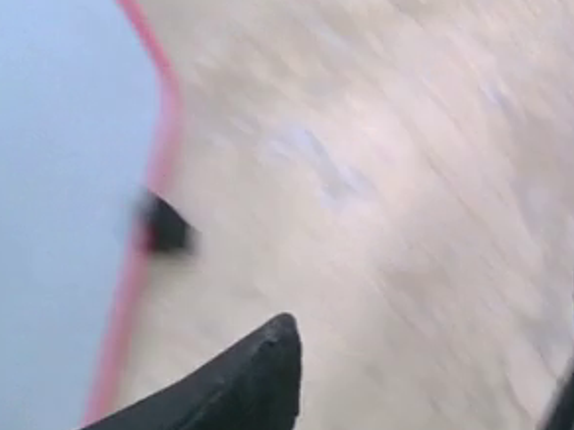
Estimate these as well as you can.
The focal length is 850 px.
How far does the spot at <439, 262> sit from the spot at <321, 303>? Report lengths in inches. approx. 2.5 in
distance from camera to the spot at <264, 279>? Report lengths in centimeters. approx. 40.6 cm
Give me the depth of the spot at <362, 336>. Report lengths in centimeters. approx. 39.7 cm
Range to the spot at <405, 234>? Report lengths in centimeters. approx. 42.7 cm
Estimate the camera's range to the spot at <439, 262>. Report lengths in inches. approx. 16.6 in
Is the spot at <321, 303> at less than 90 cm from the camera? yep
